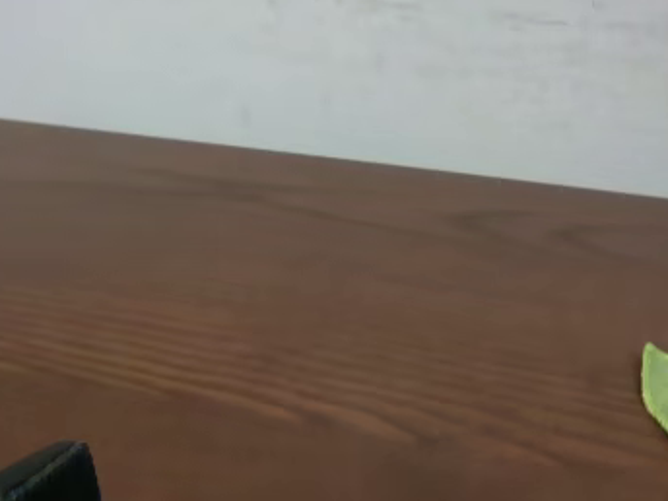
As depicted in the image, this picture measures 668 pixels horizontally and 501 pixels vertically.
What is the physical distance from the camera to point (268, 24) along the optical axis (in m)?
0.66

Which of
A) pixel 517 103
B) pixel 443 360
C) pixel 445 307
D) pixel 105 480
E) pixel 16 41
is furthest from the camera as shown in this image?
pixel 16 41

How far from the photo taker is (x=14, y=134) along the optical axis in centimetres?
71.3

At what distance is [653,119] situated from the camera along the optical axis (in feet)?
1.92

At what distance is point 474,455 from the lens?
0.31 meters

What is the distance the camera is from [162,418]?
13.29 inches

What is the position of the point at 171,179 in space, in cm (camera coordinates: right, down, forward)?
(-15.2, -6.7, 60.9)

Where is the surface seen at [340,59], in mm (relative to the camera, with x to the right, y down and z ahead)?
(8, -196, 652)

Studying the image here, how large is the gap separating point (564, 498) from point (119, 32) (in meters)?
0.65

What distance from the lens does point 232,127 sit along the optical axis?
2.378ft

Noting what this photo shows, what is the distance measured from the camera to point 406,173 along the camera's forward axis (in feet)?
2.05

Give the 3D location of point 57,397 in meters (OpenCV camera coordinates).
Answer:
(-0.150, 0.080, 0.352)

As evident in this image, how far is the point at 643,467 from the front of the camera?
0.30m

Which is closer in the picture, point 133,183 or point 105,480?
point 105,480

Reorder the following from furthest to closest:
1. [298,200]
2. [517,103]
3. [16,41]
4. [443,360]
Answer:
[16,41], [517,103], [298,200], [443,360]

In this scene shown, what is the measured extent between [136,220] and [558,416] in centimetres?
36.8

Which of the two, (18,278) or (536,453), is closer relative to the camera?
(536,453)

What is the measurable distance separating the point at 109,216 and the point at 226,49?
9.64 inches

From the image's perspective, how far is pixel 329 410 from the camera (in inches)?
13.42

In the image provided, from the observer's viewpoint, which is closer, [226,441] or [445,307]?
[226,441]

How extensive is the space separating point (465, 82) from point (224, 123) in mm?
274

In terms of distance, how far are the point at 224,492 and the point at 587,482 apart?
0.17m

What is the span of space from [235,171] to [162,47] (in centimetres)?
18.8
